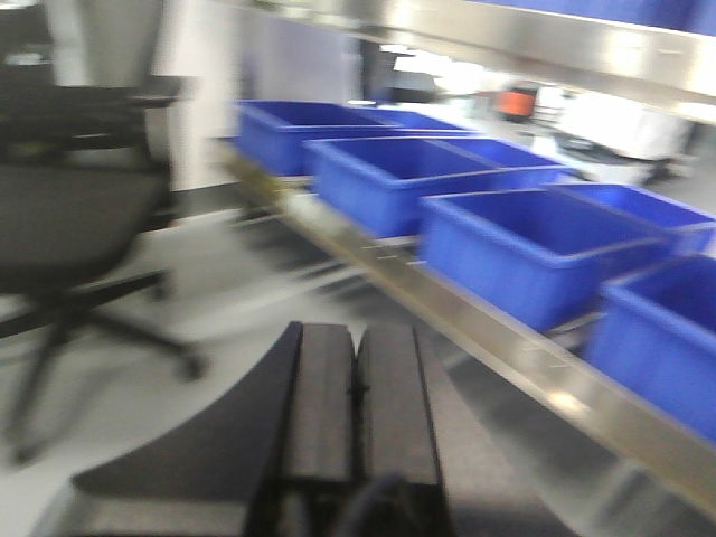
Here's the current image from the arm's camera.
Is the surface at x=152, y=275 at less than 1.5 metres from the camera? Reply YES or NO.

NO.

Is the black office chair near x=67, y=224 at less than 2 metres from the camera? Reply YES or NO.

YES.

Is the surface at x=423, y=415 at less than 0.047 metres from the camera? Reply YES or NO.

NO.

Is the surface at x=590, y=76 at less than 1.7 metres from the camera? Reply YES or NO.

YES.

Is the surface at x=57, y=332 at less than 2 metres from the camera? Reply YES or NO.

YES.

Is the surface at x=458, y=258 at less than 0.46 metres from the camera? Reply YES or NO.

NO.

